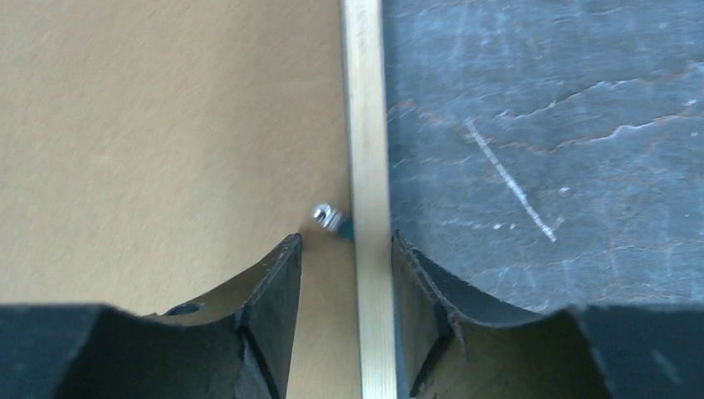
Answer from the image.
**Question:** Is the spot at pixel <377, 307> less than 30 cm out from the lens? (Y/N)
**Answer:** Y

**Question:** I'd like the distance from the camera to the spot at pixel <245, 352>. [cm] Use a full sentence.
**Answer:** Relative to the camera, the spot at pixel <245, 352> sits at a depth of 6.4 cm.

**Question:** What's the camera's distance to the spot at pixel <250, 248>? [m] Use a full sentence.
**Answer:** The spot at pixel <250, 248> has a depth from the camera of 0.164 m.

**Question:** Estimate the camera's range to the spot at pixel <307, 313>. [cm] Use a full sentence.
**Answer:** In this image, the depth of the spot at pixel <307, 313> is roughly 16.6 cm.

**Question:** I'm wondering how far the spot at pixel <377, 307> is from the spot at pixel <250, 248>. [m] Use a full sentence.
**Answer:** Measured point to point, the spot at pixel <250, 248> and the spot at pixel <377, 307> are 0.063 m apart.

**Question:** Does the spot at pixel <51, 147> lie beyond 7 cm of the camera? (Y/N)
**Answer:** Y

